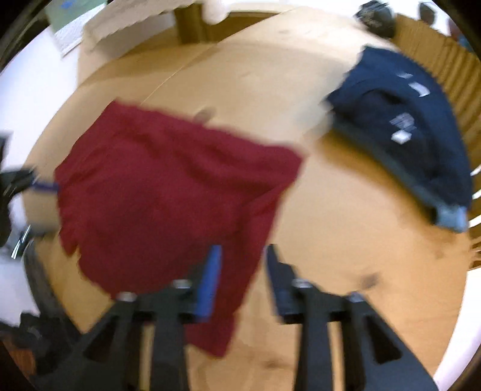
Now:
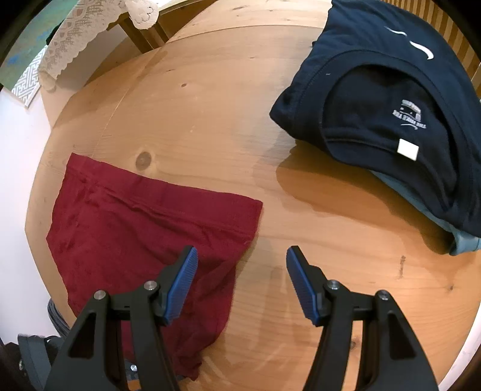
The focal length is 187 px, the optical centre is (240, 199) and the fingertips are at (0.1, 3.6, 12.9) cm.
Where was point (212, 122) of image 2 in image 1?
[266, 102]
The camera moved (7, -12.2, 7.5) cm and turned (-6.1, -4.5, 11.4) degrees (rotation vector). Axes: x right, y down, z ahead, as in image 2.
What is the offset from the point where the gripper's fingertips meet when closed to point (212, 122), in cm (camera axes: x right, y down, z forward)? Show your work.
Match in image 1: (266, 102)
Lens distortion: too large to triangulate
Depth by eye ≈ 21.0 cm
Right of the camera ≈ -3.4 cm
Down from the camera ≈ -9.3 cm
Offset = (right, down, depth) − fingertips = (-3.4, -9.3, 21.0) − (0.1, 3.6, 12.9) = (-3.5, -12.9, 8.1) cm
Between the fingers? no
